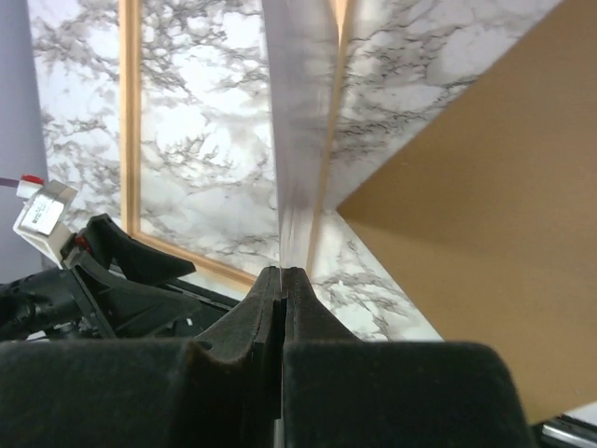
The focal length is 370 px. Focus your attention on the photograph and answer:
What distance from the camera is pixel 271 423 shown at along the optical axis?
7.3 cm

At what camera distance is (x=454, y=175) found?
0.36 meters

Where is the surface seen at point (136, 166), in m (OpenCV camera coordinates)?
(-0.258, -0.093, 0.573)

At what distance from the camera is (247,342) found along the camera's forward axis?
75 millimetres

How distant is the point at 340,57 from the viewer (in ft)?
1.28

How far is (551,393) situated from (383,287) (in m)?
0.19

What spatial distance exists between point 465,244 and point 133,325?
1.111 ft

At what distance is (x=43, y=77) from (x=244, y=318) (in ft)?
2.50

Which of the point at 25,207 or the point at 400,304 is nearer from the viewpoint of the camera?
the point at 25,207

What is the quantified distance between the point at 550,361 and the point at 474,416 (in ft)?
1.36

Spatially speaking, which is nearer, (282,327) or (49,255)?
(282,327)

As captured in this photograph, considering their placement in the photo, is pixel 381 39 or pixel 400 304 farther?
pixel 400 304

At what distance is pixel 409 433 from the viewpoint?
0.03 metres

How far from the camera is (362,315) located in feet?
1.46

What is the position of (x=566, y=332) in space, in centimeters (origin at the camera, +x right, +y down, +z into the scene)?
(25.1, 10.1, 34.2)

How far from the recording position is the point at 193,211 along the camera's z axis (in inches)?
21.21

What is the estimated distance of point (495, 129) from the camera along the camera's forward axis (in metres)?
0.34
